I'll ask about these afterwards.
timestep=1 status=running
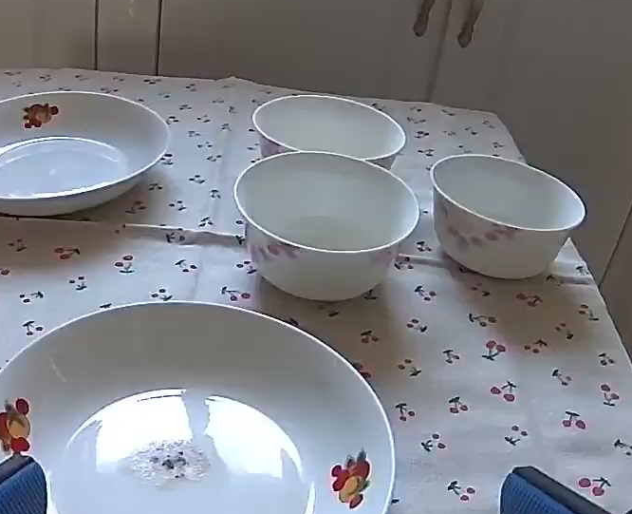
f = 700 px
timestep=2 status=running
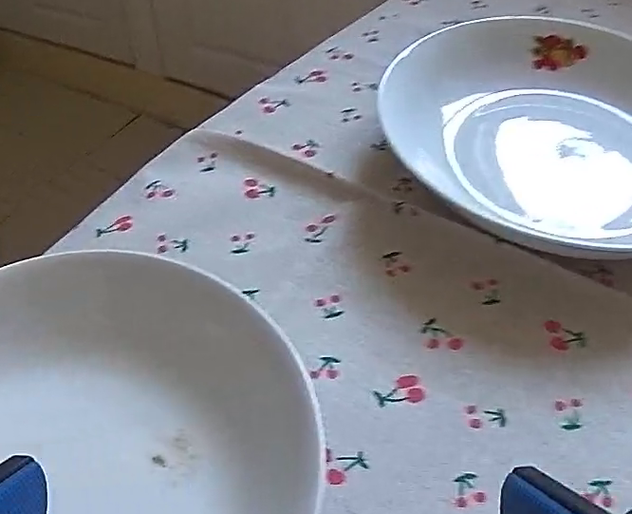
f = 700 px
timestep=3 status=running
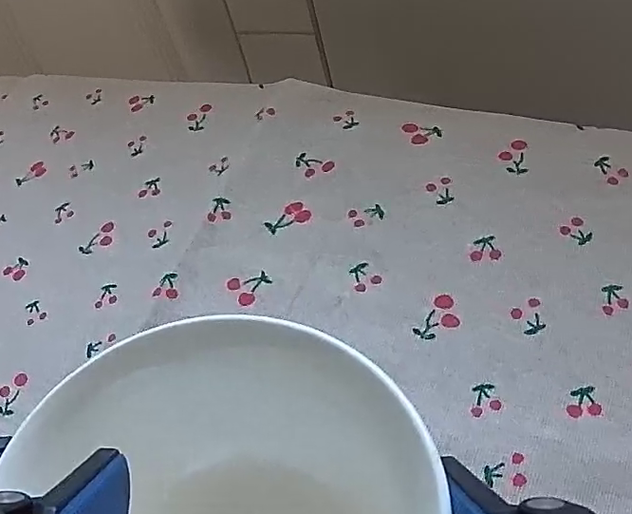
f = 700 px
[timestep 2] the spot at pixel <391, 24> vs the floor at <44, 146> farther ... floor at <44, 146>
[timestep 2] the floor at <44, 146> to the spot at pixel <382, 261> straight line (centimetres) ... 118.0
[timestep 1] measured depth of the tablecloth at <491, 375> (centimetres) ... 38.1
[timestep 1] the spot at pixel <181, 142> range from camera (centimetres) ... 57.5
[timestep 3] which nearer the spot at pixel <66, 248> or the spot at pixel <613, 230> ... spot at pixel <613, 230>
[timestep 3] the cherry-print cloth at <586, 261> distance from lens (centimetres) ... 22.4
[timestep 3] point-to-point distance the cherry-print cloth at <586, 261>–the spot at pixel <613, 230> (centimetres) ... 1.7
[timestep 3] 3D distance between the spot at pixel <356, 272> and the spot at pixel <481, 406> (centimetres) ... 6.7
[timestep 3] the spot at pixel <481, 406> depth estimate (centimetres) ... 20.0
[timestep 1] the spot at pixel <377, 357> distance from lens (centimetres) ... 38.3
